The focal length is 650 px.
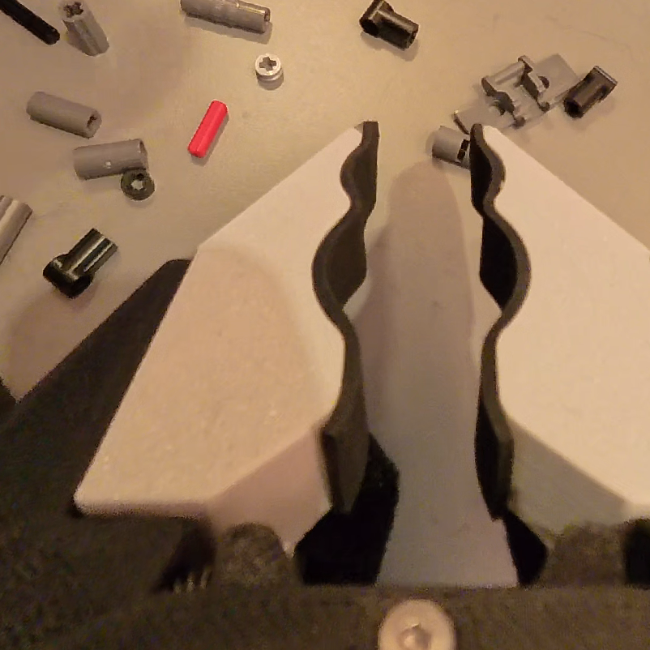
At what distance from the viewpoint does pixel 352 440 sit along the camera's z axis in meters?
0.079

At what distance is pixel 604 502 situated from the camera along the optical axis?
65mm

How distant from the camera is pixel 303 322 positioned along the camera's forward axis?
0.085m

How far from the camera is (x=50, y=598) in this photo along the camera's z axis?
66mm

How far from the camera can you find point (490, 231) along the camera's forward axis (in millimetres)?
102

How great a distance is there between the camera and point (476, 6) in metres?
0.179

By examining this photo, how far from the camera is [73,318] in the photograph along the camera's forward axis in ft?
0.560
